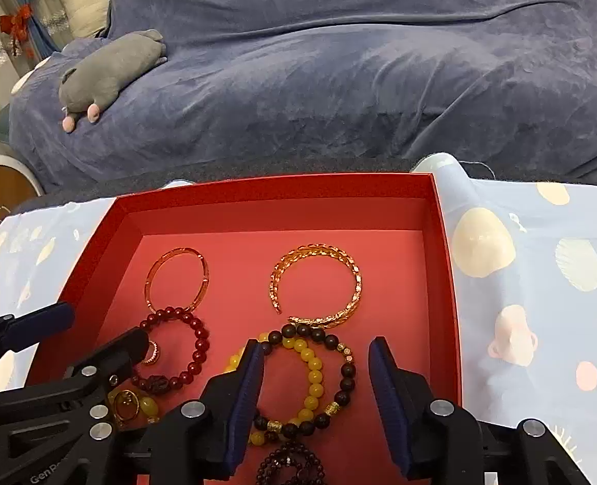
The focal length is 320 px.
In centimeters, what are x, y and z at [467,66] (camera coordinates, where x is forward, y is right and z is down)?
(53.2, 34.8, -38.5)

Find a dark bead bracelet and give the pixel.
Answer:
[347,377]

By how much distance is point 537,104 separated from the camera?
0.494 metres

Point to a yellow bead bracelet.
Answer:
(314,377)

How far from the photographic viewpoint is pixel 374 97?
0.594 meters

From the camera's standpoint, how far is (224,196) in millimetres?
215

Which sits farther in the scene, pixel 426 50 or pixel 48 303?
pixel 426 50

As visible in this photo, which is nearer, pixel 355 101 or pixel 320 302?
pixel 320 302

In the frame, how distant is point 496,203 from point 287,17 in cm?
95.8

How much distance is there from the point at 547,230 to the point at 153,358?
0.971ft

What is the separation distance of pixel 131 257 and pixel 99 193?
0.610 feet

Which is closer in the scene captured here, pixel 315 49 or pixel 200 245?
pixel 200 245

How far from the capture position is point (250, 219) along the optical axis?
228 millimetres

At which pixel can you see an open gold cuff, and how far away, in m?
(316,284), 0.197 m

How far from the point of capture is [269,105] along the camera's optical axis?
0.649m

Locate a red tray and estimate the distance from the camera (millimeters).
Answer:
(445, 254), 137 millimeters

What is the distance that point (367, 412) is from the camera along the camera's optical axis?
0.141 meters

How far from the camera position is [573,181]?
561 mm

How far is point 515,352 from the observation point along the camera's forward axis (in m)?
0.124

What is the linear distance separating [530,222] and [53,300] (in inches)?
16.86

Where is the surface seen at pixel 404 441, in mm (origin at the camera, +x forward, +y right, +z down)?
(65, 26, 49)
